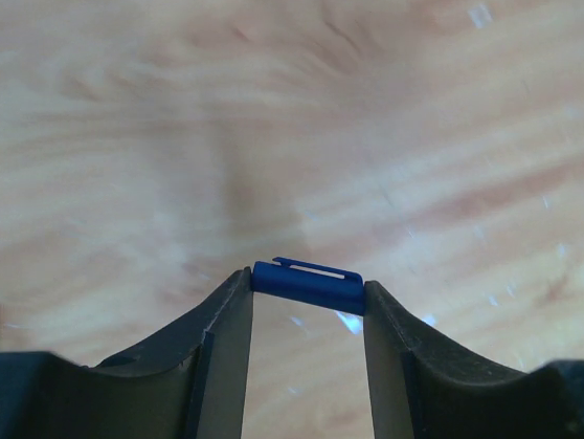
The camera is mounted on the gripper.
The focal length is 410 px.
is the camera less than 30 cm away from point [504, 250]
yep
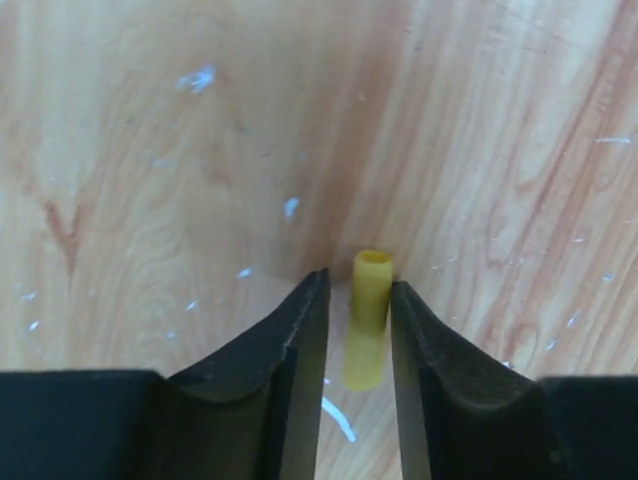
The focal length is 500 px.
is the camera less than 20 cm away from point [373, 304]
yep
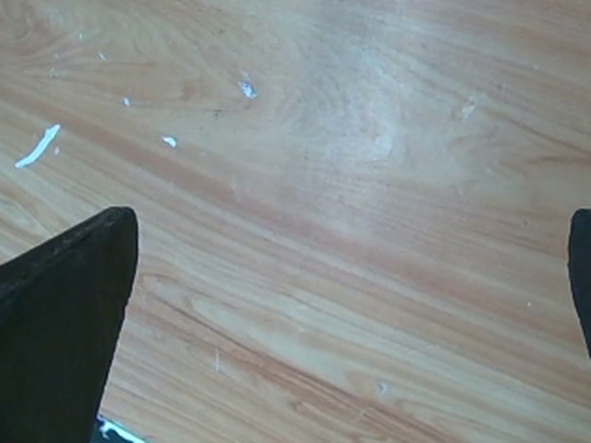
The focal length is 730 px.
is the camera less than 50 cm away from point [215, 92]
yep
